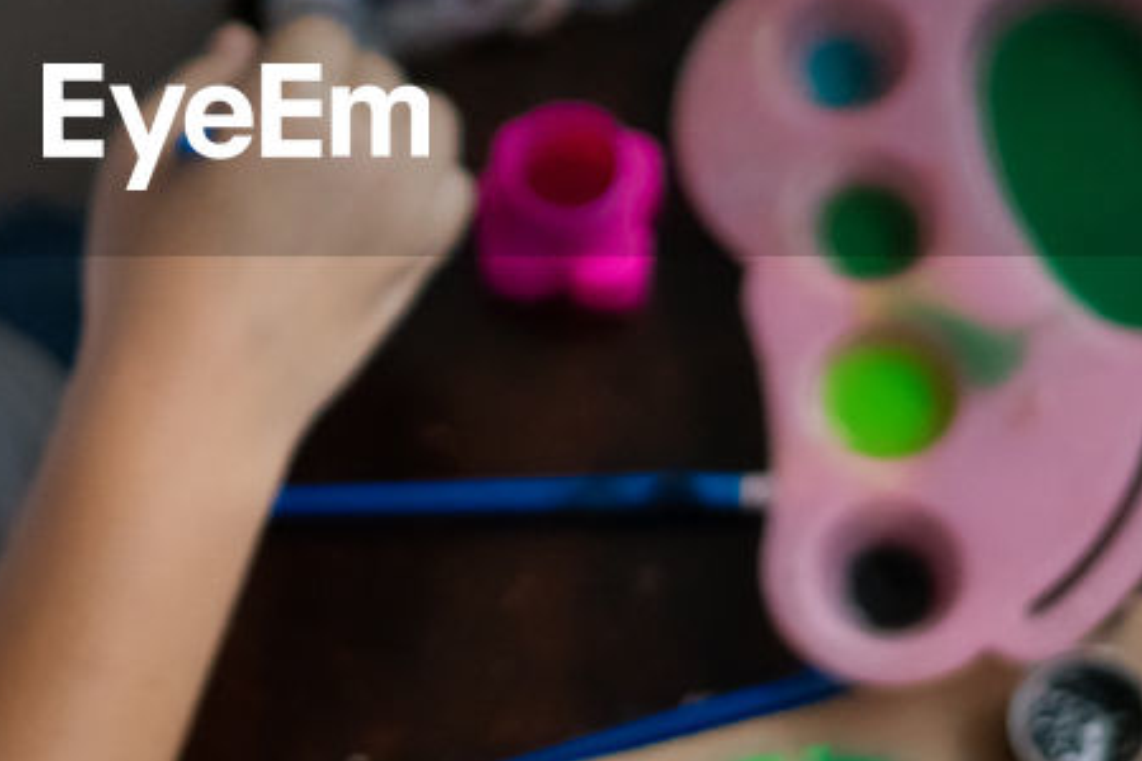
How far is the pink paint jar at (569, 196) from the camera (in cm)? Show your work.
Edge pixels: (581, 102), (581, 311)
Actual size across the line of sight ≈ 5.5 cm
Size in the image = 311 - 102 = 209 px
Focal length ≈ 2770 px
Distance = focal length × actual size / size in the image = 2770 × 5.5 / 209 = 72.9 cm
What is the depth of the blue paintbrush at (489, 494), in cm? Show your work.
Edge pixels: (279, 497), (767, 491)
Actual size across the line of sight ≈ 12.3 cm
Size in the image = √((767 - 279)² + (497 - 491)²) = 488 px
Distance = focal length × actual size / size in the image = 2770 × 12.3 / 488 = 69.8 cm
